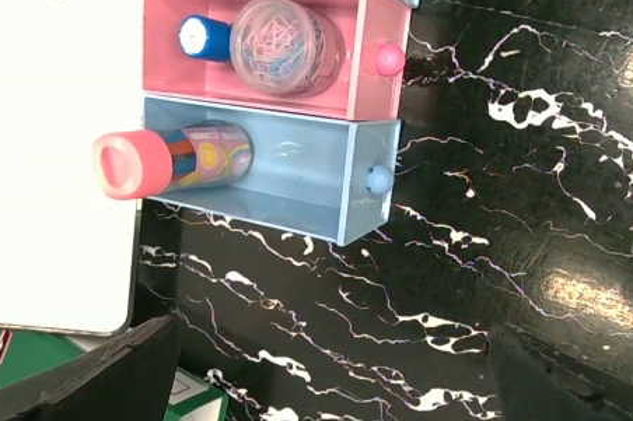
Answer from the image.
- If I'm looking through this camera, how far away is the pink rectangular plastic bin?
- 0.305 meters.
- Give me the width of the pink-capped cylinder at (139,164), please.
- 0.038 meters.
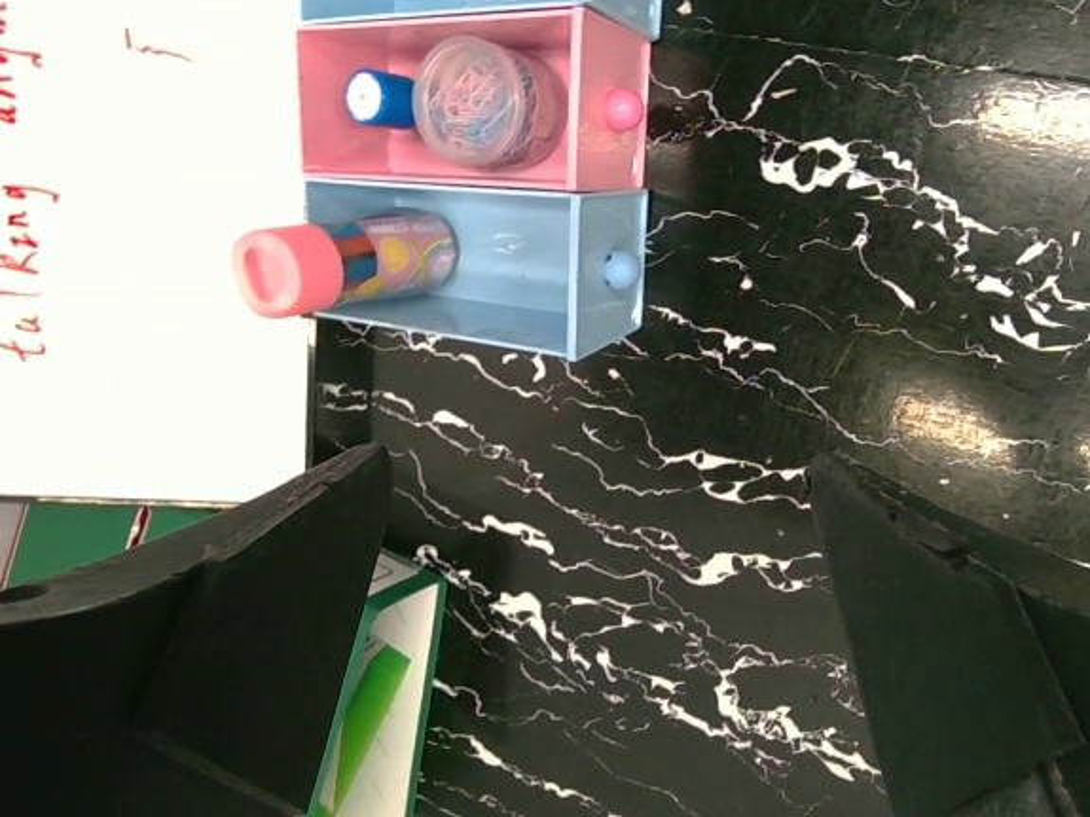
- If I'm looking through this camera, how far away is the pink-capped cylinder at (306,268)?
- 0.332 meters.
